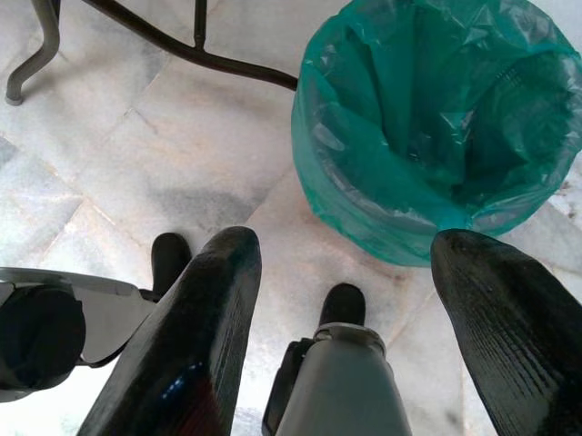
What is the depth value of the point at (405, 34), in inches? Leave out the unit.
15.7
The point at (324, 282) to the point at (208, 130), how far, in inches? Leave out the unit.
13.7
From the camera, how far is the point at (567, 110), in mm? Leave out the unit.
352
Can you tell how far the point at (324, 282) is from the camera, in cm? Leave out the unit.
62.7
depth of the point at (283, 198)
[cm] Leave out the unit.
64.8
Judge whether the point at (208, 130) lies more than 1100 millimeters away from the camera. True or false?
False.
